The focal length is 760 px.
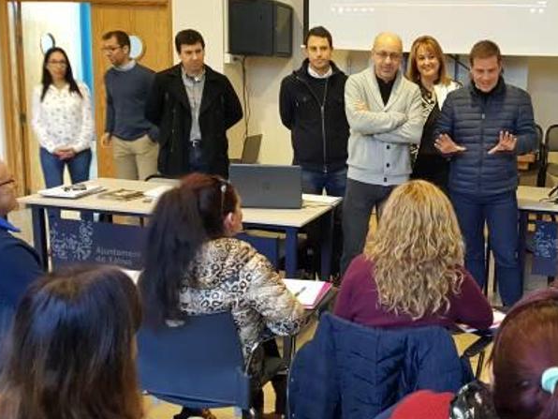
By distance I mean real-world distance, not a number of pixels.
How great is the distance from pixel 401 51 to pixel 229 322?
219 centimetres

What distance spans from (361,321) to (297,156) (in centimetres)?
229

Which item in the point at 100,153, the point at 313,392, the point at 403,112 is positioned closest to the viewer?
the point at 313,392

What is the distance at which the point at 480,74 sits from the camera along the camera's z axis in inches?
146

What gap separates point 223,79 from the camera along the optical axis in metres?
4.75

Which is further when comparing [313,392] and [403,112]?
[403,112]

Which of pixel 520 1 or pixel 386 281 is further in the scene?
pixel 520 1

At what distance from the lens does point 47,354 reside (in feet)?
3.90

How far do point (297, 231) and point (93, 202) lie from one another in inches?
46.0

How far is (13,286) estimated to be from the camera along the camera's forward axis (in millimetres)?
2187

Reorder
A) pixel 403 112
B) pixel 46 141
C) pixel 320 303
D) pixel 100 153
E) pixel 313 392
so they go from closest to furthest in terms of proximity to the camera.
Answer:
pixel 313 392 < pixel 320 303 < pixel 403 112 < pixel 46 141 < pixel 100 153

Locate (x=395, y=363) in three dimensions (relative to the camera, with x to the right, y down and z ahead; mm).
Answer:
(301, 397, 1957)

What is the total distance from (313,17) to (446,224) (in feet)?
15.2

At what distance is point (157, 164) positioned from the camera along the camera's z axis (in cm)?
514

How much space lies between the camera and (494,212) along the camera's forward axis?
387 centimetres

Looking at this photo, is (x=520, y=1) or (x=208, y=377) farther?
(x=520, y=1)

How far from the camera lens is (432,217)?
220 centimetres

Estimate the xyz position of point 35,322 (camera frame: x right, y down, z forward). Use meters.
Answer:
(-0.37, 0.17, 1.20)

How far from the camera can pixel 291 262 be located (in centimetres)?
361

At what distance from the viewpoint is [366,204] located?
3.99 metres

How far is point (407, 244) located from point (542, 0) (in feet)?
14.4

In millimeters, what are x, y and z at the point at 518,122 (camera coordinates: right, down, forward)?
(1199, -437, 3771)

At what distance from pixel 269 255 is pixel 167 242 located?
1.50 m
